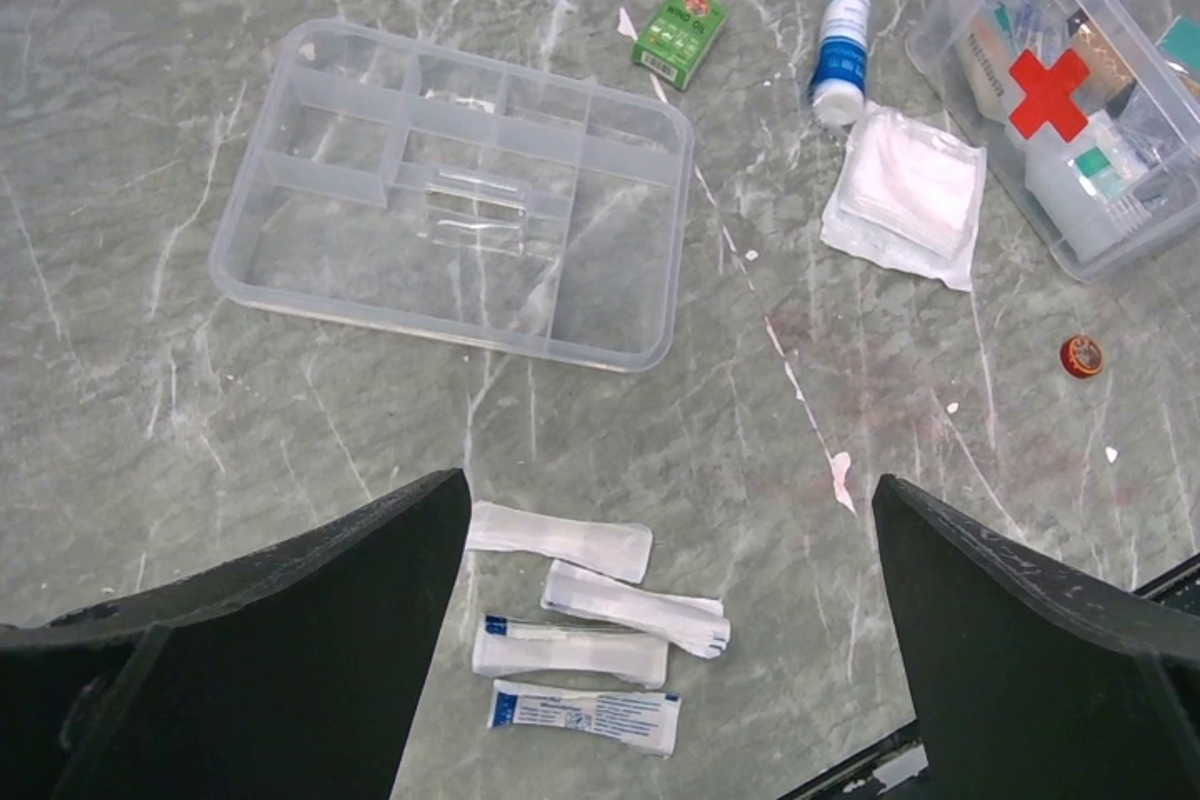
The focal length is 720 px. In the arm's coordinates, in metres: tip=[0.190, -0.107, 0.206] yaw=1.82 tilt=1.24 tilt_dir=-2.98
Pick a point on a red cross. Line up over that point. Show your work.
Red cross: at (1050, 84)
Where the gripper would land: (577, 579)
Offset right in the image ≈ 0.241 m
Offset up in the image ≈ 0.279 m
Image right, in the arm's axes = (cos(yaw), sin(yaw)) = (cos(1.82), sin(1.82)) = (-0.247, 0.969)
Image up, in the arm's axes = (-sin(yaw), cos(yaw)) = (-0.969, -0.247)
Move = offset right · image right + offset up · image up = 0.241 · (-0.247, 0.969) + 0.279 · (-0.969, -0.247) = (-0.330, 0.165) m
New position = tip + move = (0.190, -0.107) + (-0.330, 0.165) = (-0.140, 0.058) m
Length of the move = √((-0.330)² + 0.165²) = 0.369 m
Lined up already (within 0.02 m)? 0.369 ≥ 0.02, so no
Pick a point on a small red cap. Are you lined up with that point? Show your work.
Small red cap: at (1080, 354)
Where the gripper would land: (577, 579)
Offset right in the image ≈ 0.292 m
Offset up in the image ≈ 0.146 m
Image right, in the arm's axes = (cos(yaw), sin(yaw)) = (cos(1.82), sin(1.82)) = (-0.247, 0.969)
Image up, in the arm's axes = (-sin(yaw), cos(yaw)) = (-0.969, -0.247)
Move = offset right · image right + offset up · image up = 0.292 · (-0.247, 0.969) + 0.146 · (-0.969, -0.247) = (-0.214, 0.247) m
New position = tip + move = (0.190, -0.107) + (-0.214, 0.247) = (-0.024, 0.140) m
Length of the move = √((-0.214)² + 0.247²) = 0.327 m
Lined up (within 0.02 m)? 0.327 ≥ 0.02, so no
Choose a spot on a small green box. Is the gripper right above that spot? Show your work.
Small green box: at (677, 37)
Where the gripper would land: (577, 579)
Offset right in the image ≈ 0.033 m
Offset up in the image ≈ 0.305 m
Image right, in the arm's axes = (cos(yaw), sin(yaw)) = (cos(1.82), sin(1.82)) = (-0.247, 0.969)
Image up, in the arm's axes = (-sin(yaw), cos(yaw)) = (-0.969, -0.247)
Move = offset right · image right + offset up · image up = 0.033 · (-0.247, 0.969) + 0.305 · (-0.969, -0.247) = (-0.304, -0.043) m
New position = tip + move = (0.190, -0.107) + (-0.304, -0.043) = (-0.114, -0.150) m
Length of the move = √((-0.304)² + (-0.043)²) = 0.307 m
Lined up (within 0.02 m)? 0.307 ≥ 0.02, so no
